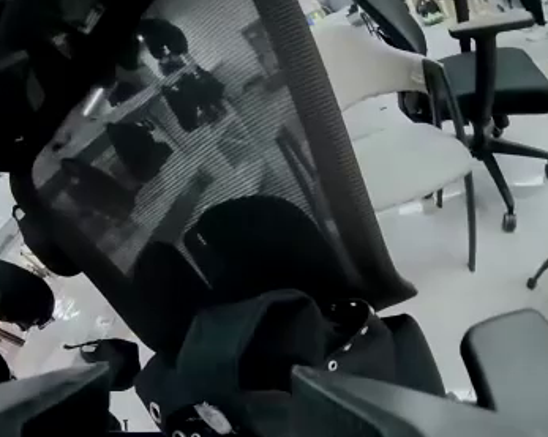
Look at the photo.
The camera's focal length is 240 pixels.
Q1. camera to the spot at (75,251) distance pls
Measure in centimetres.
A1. Around 31.7 centimetres

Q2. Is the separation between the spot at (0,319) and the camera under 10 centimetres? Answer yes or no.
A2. No

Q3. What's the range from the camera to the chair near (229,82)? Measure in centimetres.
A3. Around 22.8 centimetres

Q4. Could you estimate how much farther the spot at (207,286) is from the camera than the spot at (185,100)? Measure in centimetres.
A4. Around 8.3 centimetres

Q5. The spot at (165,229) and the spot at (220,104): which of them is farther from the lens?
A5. The spot at (165,229)

